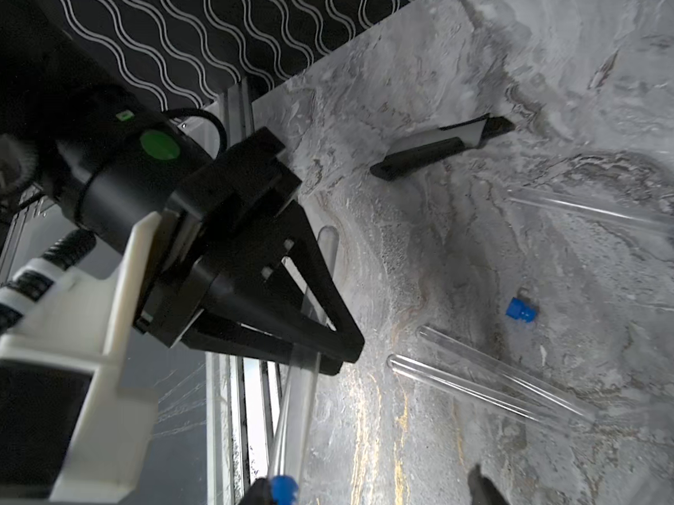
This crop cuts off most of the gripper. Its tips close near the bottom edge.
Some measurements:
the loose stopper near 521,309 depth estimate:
31.1 cm
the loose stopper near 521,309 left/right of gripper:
right
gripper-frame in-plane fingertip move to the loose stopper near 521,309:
11.5 cm right and 6.8 cm down
